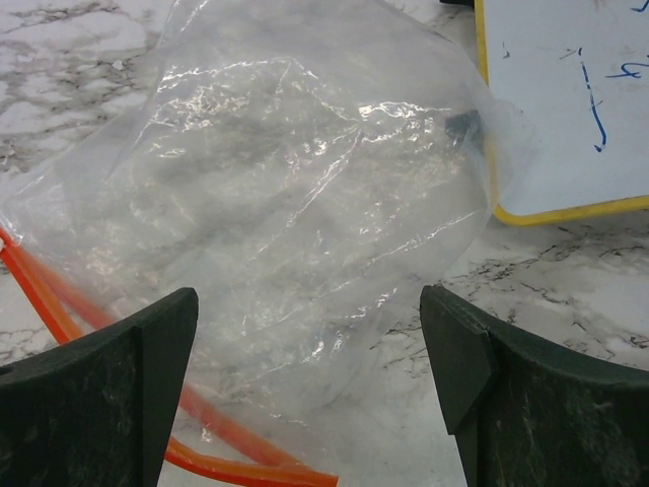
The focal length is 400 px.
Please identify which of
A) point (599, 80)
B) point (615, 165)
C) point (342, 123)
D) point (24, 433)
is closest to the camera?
point (24, 433)

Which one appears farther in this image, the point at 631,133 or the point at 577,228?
the point at 577,228

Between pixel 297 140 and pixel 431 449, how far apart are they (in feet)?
0.733

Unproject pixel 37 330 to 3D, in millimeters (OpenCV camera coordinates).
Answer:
(-187, 55, 254)

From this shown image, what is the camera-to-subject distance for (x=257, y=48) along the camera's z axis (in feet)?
1.109

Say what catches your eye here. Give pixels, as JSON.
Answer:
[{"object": "clear zip-top bag", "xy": [294, 193]}]

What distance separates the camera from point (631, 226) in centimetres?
26.5

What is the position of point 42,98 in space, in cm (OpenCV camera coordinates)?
(-23.6, -12.1, 32.7)

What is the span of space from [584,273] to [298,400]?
197 millimetres

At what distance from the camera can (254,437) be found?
22.5 centimetres

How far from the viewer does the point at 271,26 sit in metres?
0.347

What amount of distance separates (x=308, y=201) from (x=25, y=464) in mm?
229

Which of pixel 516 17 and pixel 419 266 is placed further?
pixel 516 17

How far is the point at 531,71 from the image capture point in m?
0.262

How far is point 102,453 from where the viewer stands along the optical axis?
85 mm

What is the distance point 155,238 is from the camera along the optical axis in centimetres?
27.5

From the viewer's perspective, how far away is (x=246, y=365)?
0.241 m

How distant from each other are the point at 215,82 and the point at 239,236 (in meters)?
0.141
